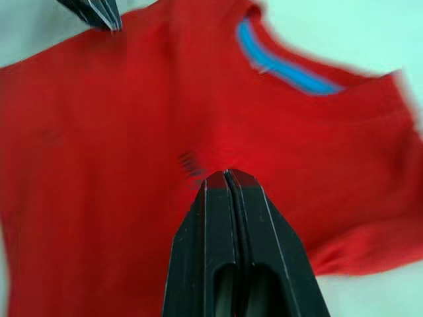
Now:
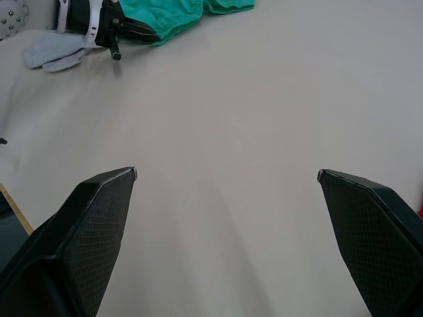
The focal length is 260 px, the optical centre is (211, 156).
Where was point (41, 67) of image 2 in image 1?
out of view
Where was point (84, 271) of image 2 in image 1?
on the gripper
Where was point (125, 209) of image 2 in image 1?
on the gripper
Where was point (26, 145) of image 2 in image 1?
out of view
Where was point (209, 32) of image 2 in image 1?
out of view
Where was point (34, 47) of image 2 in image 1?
out of view
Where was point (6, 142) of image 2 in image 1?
out of view
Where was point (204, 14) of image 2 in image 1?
out of view
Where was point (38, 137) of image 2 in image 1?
out of view
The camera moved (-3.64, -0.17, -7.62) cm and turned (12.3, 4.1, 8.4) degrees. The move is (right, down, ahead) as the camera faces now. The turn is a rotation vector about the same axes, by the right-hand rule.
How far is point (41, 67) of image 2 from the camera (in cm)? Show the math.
Match in image 1: out of view, so can't triangulate
Depth: about 45.8 cm
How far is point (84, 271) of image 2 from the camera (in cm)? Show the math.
Match in image 1: it moves with the camera, so can't triangulate
Depth: about 6.0 cm
